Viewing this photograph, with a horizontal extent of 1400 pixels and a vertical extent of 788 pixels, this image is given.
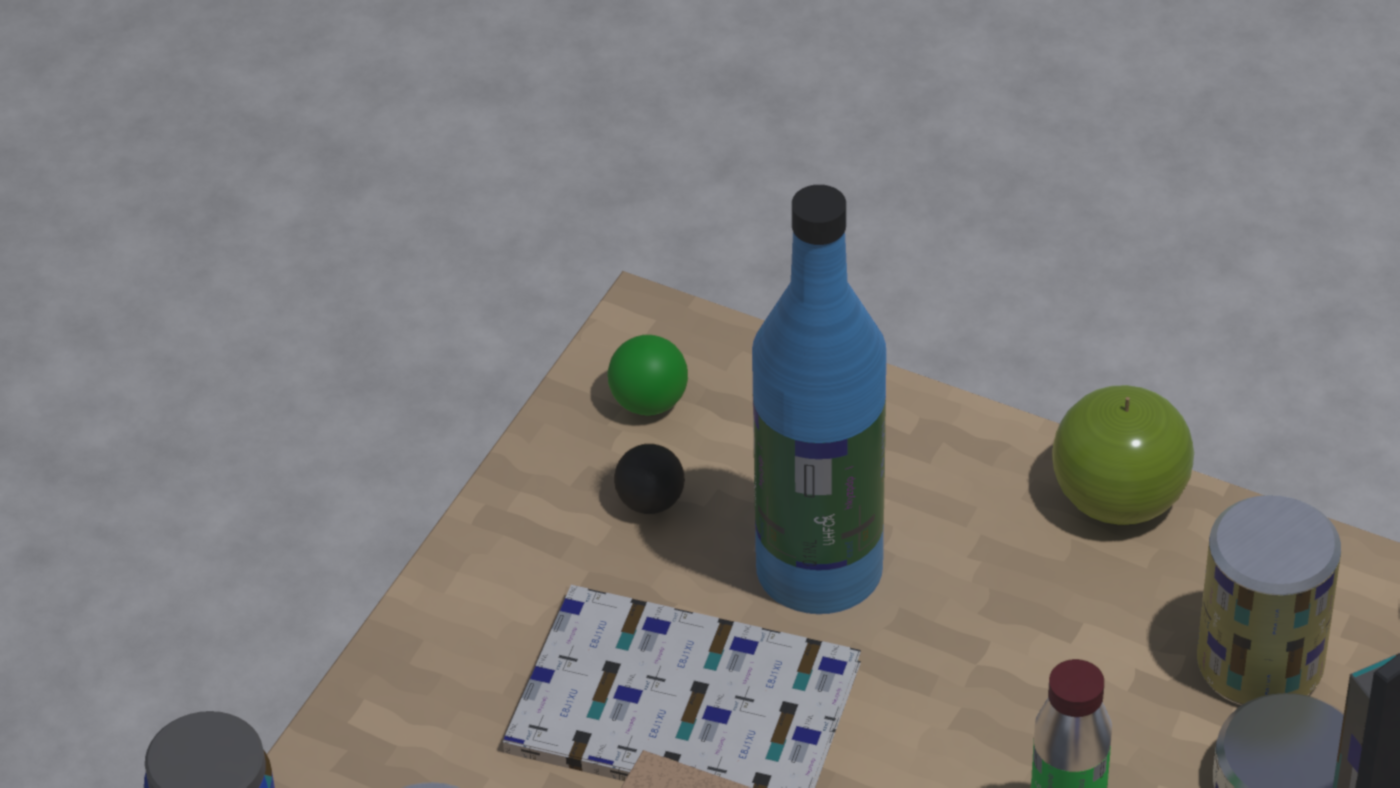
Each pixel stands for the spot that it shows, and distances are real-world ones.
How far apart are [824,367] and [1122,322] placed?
143.9 centimetres

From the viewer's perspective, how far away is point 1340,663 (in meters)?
2.321

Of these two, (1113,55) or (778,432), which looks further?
(1113,55)

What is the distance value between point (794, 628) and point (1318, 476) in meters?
1.235

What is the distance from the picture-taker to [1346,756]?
2.133 m

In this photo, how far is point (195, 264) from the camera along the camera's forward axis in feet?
12.122

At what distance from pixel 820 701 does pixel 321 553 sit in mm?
1219

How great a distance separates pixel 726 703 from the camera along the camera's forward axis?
7.534 feet

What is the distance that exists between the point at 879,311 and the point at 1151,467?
129.7 centimetres

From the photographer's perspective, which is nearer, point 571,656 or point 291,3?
point 571,656

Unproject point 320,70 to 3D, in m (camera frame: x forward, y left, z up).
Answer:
(3.874, 0.369, 0.315)

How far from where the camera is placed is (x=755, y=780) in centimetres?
225.8

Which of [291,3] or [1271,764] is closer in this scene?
[1271,764]

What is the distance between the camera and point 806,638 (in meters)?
2.328

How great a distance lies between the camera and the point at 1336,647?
2329 mm

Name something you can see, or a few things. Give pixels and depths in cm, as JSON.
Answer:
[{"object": "can", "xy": [1268, 598], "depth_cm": 222.3}, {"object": "book", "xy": [680, 694], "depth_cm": 230.2}]

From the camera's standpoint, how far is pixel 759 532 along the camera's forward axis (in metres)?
2.339

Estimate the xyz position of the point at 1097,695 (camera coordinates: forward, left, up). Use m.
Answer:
(2.142, -0.214, -0.162)
